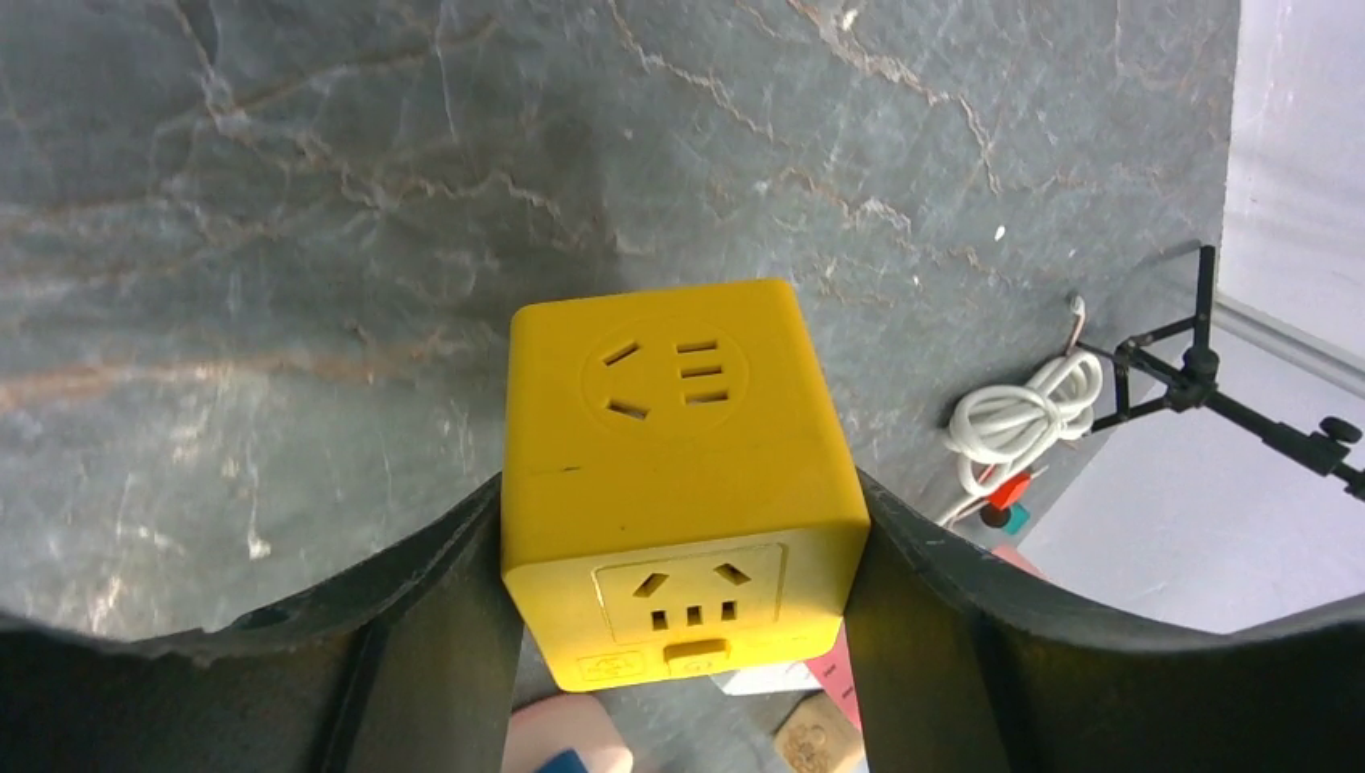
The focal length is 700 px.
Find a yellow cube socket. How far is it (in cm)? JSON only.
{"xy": [684, 511], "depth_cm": 10.6}
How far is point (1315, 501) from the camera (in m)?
0.728
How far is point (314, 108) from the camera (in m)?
0.111
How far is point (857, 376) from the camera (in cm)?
29.1
